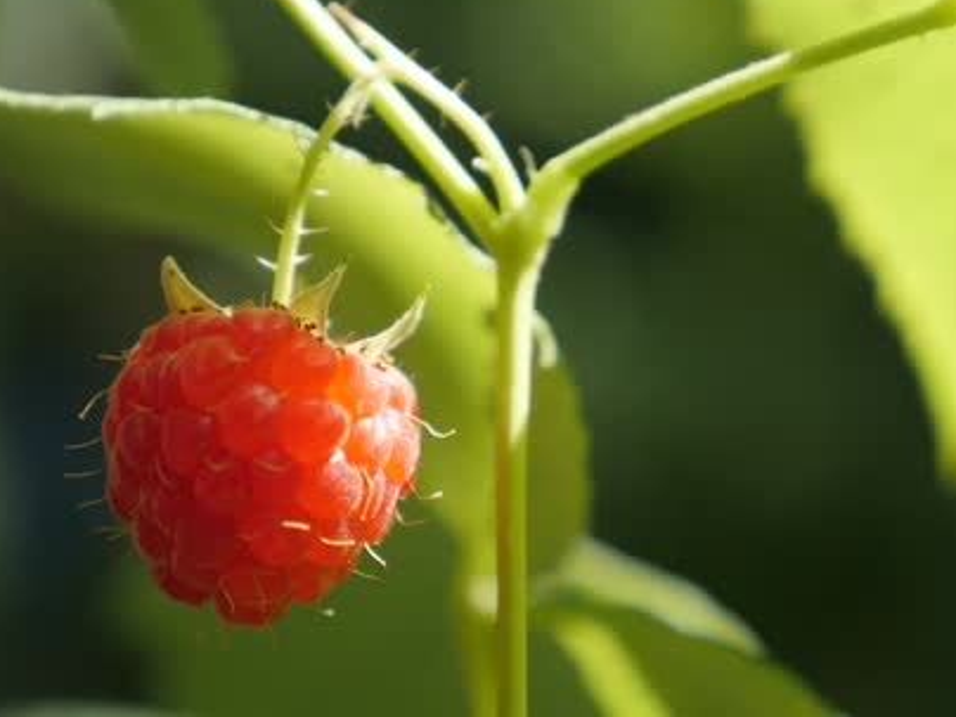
Operator: Give the 3D distance separating the green plant stem @ (725, 95) and the thorny stem @ (306, 190). (in m) Return JSON.
Robot: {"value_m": 0.021}
Operator: If you stretched a string from the green branch @ (443, 105) straight to the red raspberry @ (254, 450), how long would it be (m)? Return JSON.
Robot: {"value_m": 0.023}
Operator: I'd like the distance from the camera to the red raspberry @ (254, 450). (in m) Return JSON.
Robot: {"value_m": 0.150}
Operator: I'm trying to tell which is farther from the camera, the green branch @ (443, 105) or point (183, 176). Return JSON.
Robot: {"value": "point (183, 176)"}
Operator: how far away is the green plant stem @ (725, 95) from the camera in this shot
(in m) Return JSON.
Robot: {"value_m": 0.139}
